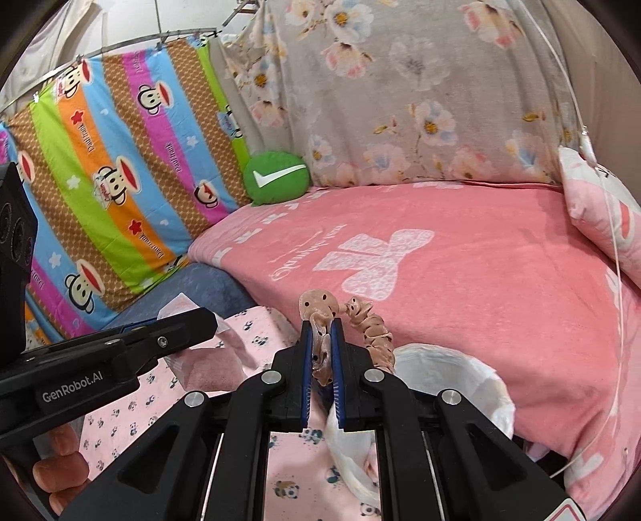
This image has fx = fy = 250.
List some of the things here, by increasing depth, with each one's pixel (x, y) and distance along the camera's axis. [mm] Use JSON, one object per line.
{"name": "white trash bin", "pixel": [431, 369], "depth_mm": 353}
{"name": "blue cushion", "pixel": [212, 288], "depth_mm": 814}
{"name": "green round pillow", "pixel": [269, 177], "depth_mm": 1194}

